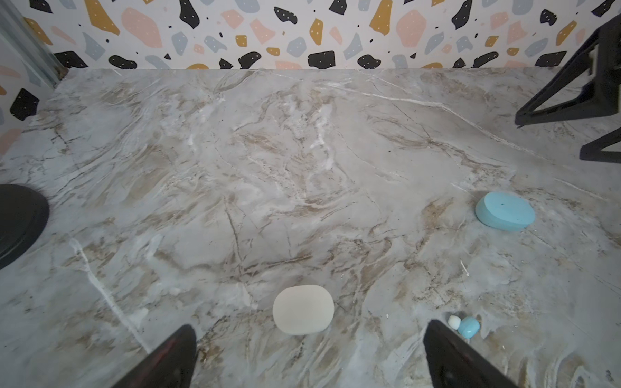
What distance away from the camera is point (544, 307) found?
248mm

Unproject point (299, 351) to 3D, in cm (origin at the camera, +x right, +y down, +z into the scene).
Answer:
(-1.0, 14.3, 21.9)

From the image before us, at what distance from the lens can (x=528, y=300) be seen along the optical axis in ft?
0.825

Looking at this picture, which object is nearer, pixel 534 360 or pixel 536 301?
pixel 534 360

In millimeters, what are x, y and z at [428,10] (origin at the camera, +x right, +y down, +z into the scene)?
(217, -314, 438)

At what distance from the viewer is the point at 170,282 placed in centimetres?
24.9

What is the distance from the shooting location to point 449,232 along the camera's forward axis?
293 millimetres

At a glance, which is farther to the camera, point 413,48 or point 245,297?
point 413,48

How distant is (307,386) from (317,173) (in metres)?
0.233

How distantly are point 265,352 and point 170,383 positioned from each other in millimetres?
166

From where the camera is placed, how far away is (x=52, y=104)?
395mm

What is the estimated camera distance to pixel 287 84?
44.9 cm

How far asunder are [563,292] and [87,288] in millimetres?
525

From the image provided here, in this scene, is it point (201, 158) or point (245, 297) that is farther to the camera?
point (201, 158)

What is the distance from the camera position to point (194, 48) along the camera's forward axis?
462 millimetres

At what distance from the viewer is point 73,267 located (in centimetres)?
25.4

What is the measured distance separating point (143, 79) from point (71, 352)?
16.52 inches
